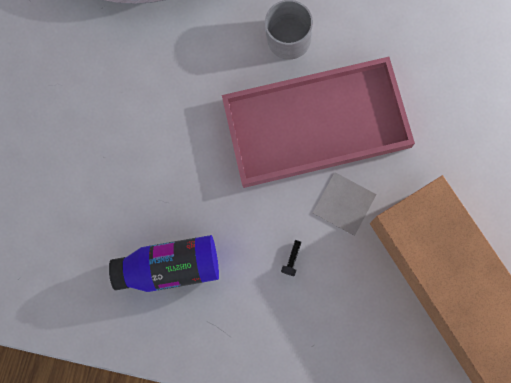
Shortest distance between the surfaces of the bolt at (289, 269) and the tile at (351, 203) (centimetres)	3.1
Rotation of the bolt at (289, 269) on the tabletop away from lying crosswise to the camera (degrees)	71
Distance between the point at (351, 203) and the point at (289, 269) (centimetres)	9.2
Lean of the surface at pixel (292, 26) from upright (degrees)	90
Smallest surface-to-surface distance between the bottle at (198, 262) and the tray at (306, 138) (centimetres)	5.8
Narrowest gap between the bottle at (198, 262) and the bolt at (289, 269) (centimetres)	6.1
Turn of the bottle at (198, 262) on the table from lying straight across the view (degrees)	9
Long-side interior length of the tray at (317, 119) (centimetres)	16.8
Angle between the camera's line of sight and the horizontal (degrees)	80
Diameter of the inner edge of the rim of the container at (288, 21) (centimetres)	4.5
